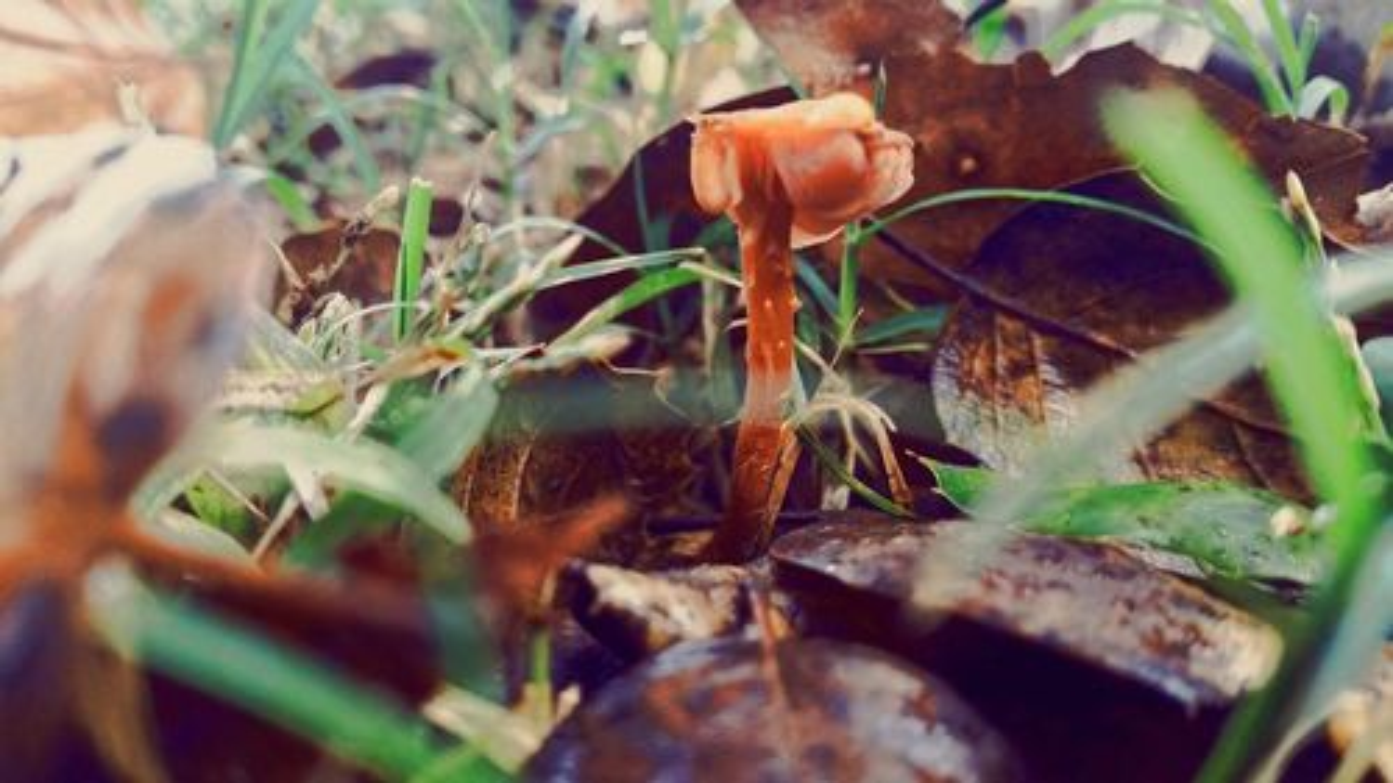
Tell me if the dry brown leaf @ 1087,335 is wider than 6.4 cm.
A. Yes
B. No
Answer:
B. No
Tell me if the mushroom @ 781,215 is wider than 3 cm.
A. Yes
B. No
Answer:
B. No
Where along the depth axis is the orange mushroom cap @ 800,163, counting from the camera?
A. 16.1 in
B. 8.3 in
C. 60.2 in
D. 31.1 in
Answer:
B. 8.3 in
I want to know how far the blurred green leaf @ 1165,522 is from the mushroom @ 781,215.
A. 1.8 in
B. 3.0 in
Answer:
A. 1.8 in
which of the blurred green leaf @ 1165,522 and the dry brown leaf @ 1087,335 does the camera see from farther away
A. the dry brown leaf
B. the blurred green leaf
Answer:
A. the dry brown leaf
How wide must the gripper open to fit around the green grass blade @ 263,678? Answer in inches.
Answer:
0.2 in.
